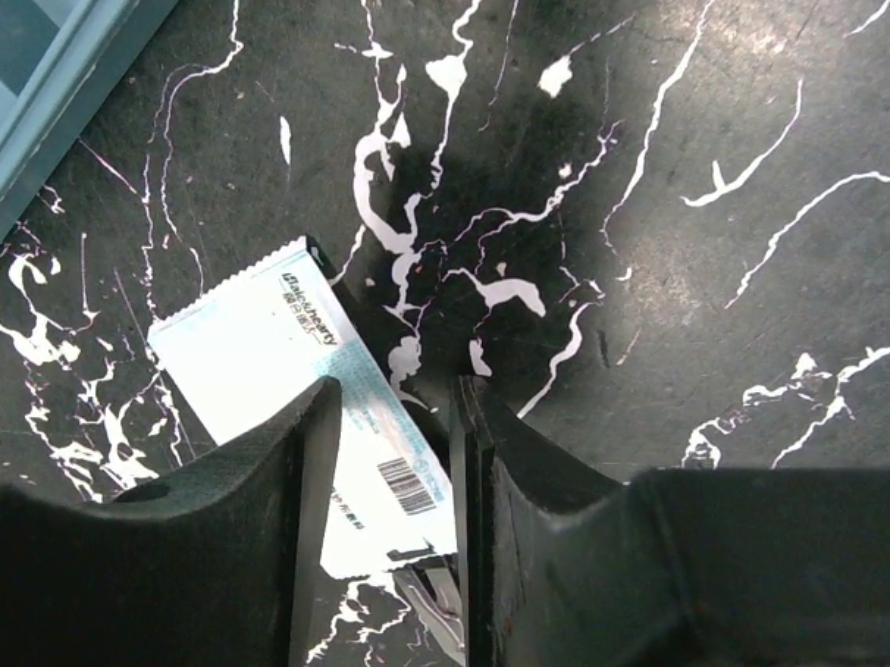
How far away from the fingertips is the white sachet at column 270, row 351? Reply in plain English. Answer: Straight-line range from the fingertips to the white sachet at column 270, row 351: 34 mm.
